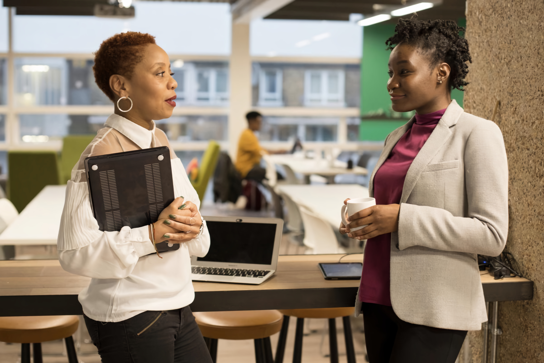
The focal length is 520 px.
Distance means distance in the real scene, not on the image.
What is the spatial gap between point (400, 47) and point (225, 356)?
223 cm

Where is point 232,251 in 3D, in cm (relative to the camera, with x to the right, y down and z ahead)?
(-14, 25, 188)

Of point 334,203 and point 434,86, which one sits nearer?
point 434,86

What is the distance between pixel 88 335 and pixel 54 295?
1357 millimetres

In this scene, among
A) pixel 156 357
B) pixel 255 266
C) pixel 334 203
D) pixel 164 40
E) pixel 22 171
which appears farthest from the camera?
pixel 164 40

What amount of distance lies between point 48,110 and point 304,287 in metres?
8.17

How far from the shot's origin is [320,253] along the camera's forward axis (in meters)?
2.20

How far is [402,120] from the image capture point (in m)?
9.45

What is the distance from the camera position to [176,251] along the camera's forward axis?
1.32 meters

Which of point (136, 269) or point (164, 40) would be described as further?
point (164, 40)

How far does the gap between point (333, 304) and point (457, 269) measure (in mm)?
481

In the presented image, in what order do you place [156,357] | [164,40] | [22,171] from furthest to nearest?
1. [164,40]
2. [22,171]
3. [156,357]

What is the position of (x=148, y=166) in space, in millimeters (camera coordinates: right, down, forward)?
(-302, -38, 1263)

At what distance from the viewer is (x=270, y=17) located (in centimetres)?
927

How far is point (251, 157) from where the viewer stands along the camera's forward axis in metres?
7.54

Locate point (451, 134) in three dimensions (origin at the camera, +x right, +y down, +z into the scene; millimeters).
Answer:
(460, -120, 1319)

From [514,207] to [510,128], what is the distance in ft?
0.90

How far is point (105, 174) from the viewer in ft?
3.92

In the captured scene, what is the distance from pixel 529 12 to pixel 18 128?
28.7ft

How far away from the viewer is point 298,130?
9.60 metres

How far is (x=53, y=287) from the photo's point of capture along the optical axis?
5.46 feet

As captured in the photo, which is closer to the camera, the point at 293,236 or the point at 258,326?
the point at 258,326

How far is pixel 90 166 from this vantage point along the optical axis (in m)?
1.17
